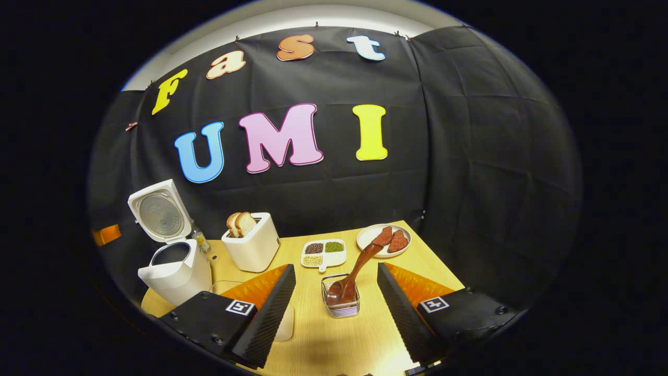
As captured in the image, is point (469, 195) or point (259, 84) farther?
point (469, 195)

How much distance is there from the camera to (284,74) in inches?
22.98

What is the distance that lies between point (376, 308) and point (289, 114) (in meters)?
0.853

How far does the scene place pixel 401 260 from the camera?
1.548ft

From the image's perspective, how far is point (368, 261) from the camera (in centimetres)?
49.5

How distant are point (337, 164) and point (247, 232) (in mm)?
507

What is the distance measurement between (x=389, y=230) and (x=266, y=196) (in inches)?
22.35

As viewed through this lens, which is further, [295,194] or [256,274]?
[295,194]

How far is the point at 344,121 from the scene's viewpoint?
711mm

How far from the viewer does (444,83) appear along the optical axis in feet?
1.934

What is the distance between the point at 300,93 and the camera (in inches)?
24.85

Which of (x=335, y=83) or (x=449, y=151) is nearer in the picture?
(x=335, y=83)

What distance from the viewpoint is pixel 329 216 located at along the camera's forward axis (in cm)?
82.6

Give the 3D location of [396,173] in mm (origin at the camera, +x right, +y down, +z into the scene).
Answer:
(323, -112, 836)

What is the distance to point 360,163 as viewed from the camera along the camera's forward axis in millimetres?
782

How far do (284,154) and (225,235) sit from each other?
0.456m

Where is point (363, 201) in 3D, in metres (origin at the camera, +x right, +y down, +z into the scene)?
(0.144, 0.052, 0.841)
